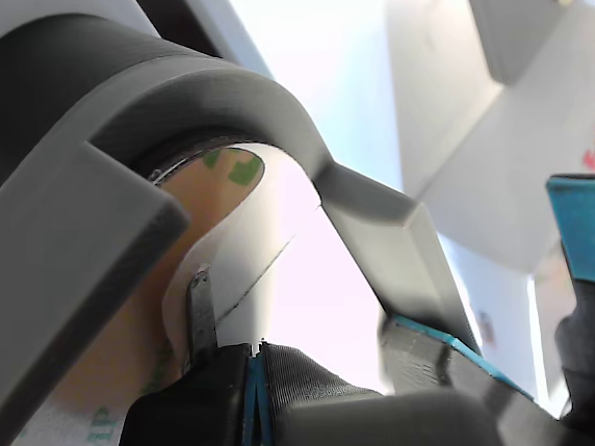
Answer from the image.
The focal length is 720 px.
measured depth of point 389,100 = 298 millimeters
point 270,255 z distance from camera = 125 millimeters
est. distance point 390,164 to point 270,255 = 200 millimeters
